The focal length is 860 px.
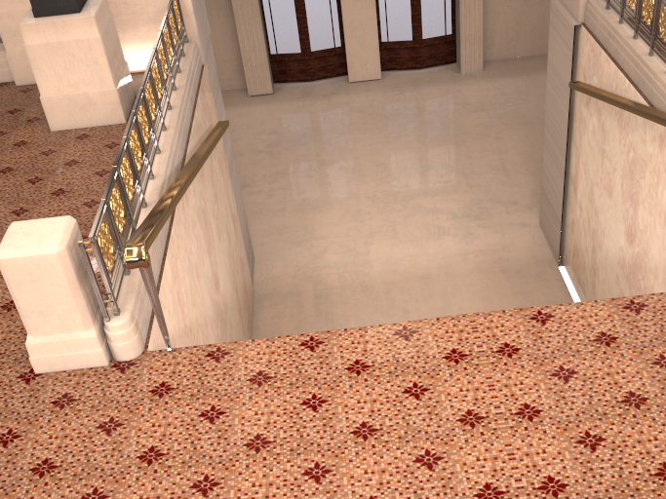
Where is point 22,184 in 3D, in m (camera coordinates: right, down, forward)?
(-2.58, -0.52, 7.47)

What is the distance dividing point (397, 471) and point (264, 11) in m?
13.6

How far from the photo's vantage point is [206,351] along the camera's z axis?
520cm

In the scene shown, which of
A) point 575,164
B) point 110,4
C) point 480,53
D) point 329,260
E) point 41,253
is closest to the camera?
point 41,253

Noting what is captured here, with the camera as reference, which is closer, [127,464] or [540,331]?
[127,464]

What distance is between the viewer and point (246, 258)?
35.6 feet

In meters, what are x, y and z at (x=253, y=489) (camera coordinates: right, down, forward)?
(-0.40, 1.19, 4.17)

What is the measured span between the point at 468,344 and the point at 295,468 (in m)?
1.34

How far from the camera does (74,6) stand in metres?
7.99

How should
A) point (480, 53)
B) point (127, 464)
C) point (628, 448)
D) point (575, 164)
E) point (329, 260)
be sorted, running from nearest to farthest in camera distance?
point (628, 448), point (127, 464), point (575, 164), point (329, 260), point (480, 53)

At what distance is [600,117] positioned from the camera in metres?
8.95

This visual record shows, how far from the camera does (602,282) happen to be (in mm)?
9271

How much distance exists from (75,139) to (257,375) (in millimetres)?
4092

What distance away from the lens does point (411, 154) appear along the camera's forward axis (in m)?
14.1

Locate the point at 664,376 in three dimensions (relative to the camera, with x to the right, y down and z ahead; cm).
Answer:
(180, 68, 455)

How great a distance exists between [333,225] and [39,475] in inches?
325

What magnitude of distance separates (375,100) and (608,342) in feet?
38.4

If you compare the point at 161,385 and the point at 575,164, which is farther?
the point at 575,164

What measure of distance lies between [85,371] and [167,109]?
3166mm

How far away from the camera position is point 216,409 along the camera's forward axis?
473 centimetres

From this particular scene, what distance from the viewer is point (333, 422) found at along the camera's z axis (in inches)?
178

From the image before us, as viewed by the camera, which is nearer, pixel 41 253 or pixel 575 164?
pixel 41 253

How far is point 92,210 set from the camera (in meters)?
6.95
